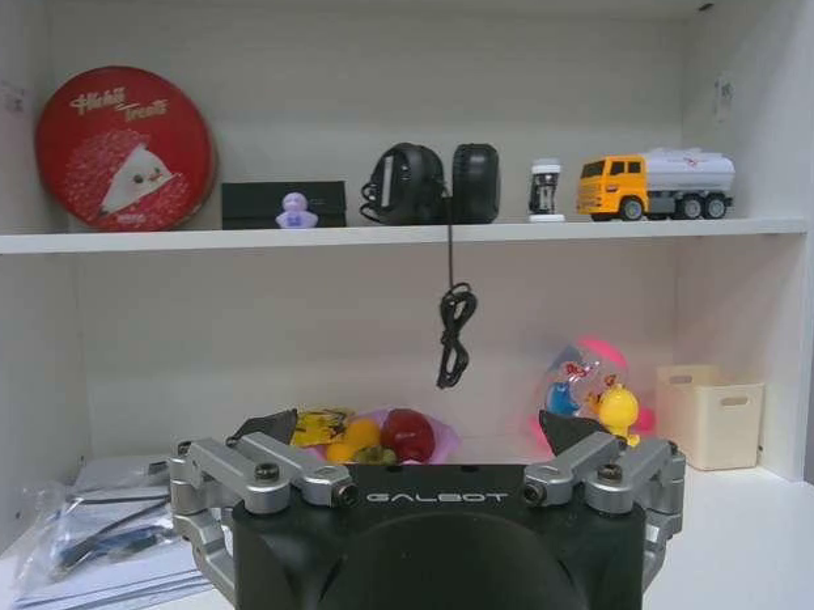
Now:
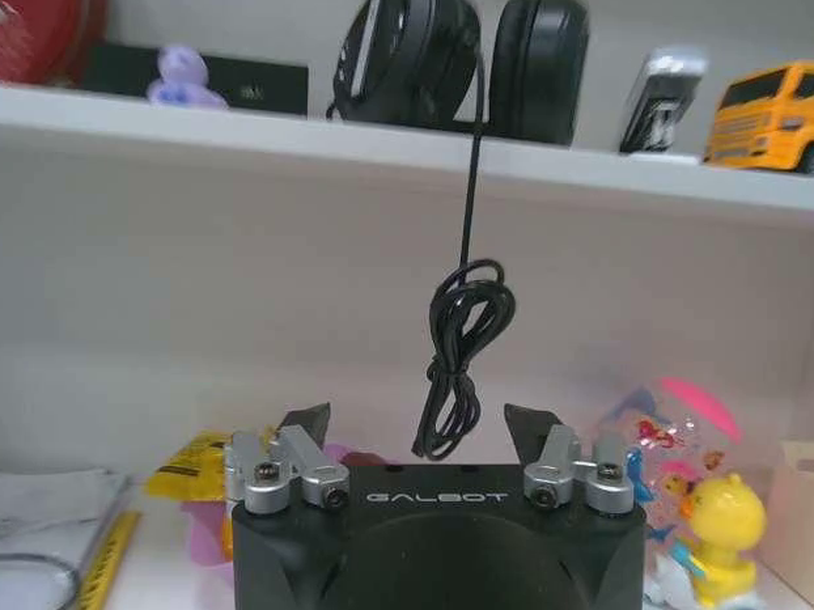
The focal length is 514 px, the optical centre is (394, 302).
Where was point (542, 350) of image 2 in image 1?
[505, 331]
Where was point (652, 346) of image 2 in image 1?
[575, 320]
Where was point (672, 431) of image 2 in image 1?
[586, 368]
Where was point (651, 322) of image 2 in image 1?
[572, 305]
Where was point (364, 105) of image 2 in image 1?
[390, 213]
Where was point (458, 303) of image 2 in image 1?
[452, 303]
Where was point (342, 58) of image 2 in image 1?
[372, 184]
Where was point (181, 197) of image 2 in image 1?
[267, 263]
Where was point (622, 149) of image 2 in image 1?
[528, 209]
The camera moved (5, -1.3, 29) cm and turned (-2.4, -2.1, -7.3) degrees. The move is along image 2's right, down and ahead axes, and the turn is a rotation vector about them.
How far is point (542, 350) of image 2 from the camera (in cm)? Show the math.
Same point in image 1: (505, 331)
Lens distortion: small
Without the rotation = (505, 331) rotated by (2.4, 2.1, 7.3) degrees = (521, 325)
Disparity in y = 325 - 350 = -25 px
Pixels from centre = 325 - 302 = 23 px
Depth = (focal length * move down - pixels from centre * move ahead) / disparity = (514 * (-1.3) - 23 * 29) / (-25) = (-668.2 - 667) / (-25) = -1335.2 / (-25) = 53.4 cm
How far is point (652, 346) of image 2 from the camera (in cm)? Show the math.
Same point in image 1: (575, 320)
Lens distortion: small
Without the rotation = (575, 320) rotated by (2.4, 2.1, 7.3) degrees = (594, 323)
Disparity in x = 594 - 652 = -58 px
Pixels from centre = 594 - 394 = 200 px
Depth = (focal length * move right - pixels from centre * move ahead) / disparity = (514 * 5 - 200 * 29) / (-58) = (2570 - 5800) / (-58) = -3230 / (-58) = 55.7 cm
